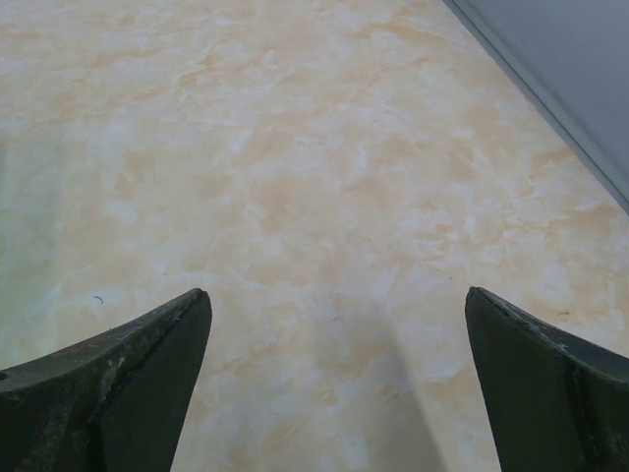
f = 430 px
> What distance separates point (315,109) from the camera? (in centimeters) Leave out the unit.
30.8
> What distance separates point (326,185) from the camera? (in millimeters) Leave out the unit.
269
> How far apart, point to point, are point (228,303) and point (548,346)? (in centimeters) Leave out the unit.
16.8
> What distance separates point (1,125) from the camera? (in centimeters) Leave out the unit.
30.7
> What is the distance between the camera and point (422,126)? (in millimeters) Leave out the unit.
296
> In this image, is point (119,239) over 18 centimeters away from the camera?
Yep
